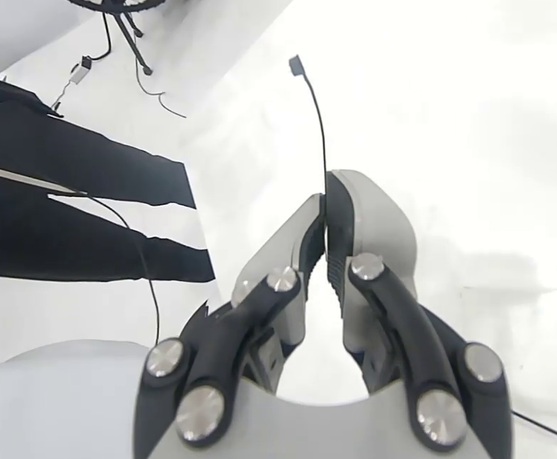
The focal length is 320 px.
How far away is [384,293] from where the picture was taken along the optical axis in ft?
0.259

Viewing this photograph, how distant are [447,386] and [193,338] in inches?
2.25

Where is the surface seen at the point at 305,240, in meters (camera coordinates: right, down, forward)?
(0.010, 0.003, 0.104)

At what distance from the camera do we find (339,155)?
35.7 cm

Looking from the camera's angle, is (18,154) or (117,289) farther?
(117,289)

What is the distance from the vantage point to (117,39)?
259.8 centimetres

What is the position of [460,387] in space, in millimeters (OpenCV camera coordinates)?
(38, 32, 65)

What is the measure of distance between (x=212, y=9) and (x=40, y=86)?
7.593 ft

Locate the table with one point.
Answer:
(553,52)

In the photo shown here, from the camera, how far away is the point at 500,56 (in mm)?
256

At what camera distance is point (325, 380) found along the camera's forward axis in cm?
33.5

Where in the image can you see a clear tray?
(523,350)

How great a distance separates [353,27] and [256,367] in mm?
427

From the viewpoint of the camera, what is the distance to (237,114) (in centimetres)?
49.2

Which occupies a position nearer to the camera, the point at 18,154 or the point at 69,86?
the point at 18,154

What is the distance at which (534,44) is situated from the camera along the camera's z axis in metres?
0.239

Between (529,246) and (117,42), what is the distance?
3194 millimetres

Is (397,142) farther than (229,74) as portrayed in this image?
No

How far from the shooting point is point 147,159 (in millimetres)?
980
